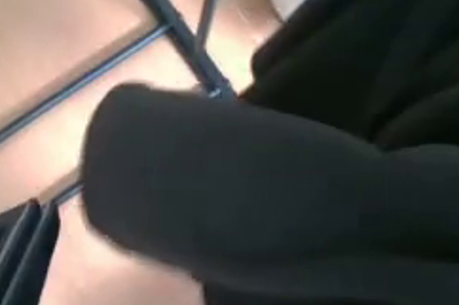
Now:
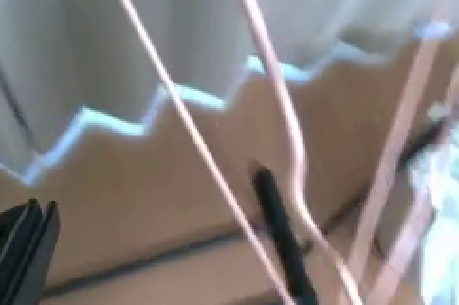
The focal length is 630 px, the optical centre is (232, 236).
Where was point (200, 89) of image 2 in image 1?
out of view
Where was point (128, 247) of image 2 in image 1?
[28, 92]
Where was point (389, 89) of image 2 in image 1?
out of view
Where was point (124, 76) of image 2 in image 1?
out of view
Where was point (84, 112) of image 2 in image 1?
out of view
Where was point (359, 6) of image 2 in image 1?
out of view
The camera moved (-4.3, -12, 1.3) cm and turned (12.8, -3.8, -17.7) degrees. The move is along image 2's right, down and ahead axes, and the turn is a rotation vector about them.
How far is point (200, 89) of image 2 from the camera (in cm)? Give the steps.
Same point in image 1: out of view, so can't triangulate
Depth by eye ~ 134.1 cm
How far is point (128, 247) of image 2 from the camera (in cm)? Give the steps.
Same point in image 1: (28, 92)
Lens distortion: small
Corrected for the turn = (28, 92) rotated by (-12.8, 3.8, 17.7) degrees = (108, 188)
Disparity in y = 188 - 247 = -59 px
Pixels from centre = 188 - 236 = -48 px
Depth = (focal length * move down - pixels from centre * move ahead) / disparity = (630 * (-12) - (-48) * 1.3) / (-59) = (-7560 - (-62.4)) / (-59) = -7497.6 / (-59) = 127.1 cm
